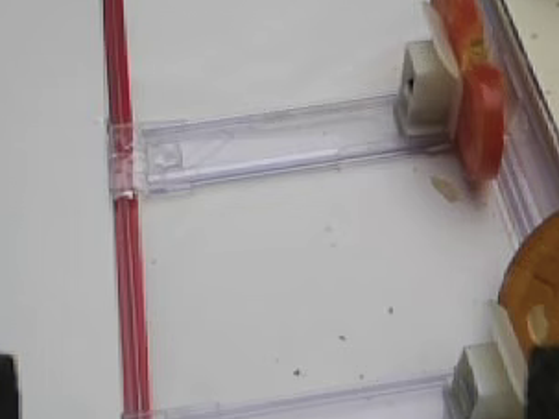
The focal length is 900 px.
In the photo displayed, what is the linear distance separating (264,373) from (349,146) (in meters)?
0.115

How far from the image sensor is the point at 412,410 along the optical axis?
1.112 ft

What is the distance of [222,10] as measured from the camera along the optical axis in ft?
1.505

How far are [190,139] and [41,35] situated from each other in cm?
10.4

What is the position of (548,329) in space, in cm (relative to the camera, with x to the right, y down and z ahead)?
(9.5, 4.2, 32.1)

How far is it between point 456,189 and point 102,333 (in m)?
0.162

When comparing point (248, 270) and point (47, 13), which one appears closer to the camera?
point (248, 270)

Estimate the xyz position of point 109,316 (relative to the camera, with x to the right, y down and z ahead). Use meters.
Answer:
(-0.069, 0.043, 0.365)

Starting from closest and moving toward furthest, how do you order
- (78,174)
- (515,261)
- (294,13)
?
(515,261)
(78,174)
(294,13)

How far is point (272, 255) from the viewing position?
0.378 m

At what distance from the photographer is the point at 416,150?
0.404m

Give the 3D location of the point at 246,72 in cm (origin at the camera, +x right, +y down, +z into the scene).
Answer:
(-1.6, -6.6, 43.5)

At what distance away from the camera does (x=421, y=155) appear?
0.403 meters

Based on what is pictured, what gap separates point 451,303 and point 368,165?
7.5 centimetres

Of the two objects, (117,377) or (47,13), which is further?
(47,13)

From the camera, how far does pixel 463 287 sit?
367 millimetres

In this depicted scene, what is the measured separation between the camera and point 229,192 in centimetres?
39.6

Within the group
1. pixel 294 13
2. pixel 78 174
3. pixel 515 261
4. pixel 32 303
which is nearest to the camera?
pixel 515 261

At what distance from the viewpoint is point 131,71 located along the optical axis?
1.436ft

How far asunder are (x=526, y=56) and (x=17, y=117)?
239mm

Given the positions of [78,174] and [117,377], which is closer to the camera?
[117,377]

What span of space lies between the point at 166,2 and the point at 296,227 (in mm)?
152

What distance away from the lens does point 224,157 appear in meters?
0.407
